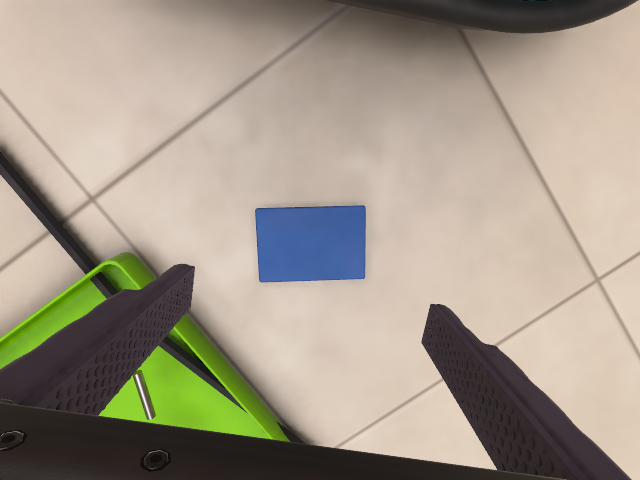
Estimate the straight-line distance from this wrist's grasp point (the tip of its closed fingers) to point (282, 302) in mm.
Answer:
157

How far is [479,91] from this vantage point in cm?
32.5

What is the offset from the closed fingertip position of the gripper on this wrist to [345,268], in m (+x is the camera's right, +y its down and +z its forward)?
(0.029, -0.009, 0.143)

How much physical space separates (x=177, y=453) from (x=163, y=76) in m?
0.318

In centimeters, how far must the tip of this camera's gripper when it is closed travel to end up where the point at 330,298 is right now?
15.6

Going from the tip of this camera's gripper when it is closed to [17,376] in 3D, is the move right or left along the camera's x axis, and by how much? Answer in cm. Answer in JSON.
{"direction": "left", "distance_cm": 7.0}

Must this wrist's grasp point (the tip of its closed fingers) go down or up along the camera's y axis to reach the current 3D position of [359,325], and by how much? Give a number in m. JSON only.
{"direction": "down", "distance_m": 0.048}

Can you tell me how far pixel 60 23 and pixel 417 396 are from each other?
46.4cm

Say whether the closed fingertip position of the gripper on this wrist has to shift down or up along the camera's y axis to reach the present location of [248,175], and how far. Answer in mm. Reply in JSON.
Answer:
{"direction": "up", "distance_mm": 93}

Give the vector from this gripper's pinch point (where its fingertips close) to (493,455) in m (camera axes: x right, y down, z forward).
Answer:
(0.064, 0.037, -0.079)

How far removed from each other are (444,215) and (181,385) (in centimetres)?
30.3

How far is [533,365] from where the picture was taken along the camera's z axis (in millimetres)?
386

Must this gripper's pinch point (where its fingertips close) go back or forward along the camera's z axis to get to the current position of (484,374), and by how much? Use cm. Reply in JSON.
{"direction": "back", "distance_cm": 6.5}

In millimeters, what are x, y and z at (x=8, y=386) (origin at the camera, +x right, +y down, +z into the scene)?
(-73, 34, 88)

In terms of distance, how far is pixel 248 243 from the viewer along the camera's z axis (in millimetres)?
343

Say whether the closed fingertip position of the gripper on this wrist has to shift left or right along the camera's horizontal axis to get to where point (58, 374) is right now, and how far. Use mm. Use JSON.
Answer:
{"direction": "left", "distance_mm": 63}

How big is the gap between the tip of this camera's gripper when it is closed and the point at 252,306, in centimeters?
16.5

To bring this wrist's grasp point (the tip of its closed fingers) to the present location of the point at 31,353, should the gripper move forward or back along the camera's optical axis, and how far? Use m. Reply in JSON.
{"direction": "back", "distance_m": 0.103}

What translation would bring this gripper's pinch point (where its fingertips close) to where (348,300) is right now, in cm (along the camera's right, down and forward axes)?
(3.2, 2.3, 15.5)

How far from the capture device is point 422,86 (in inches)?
12.66
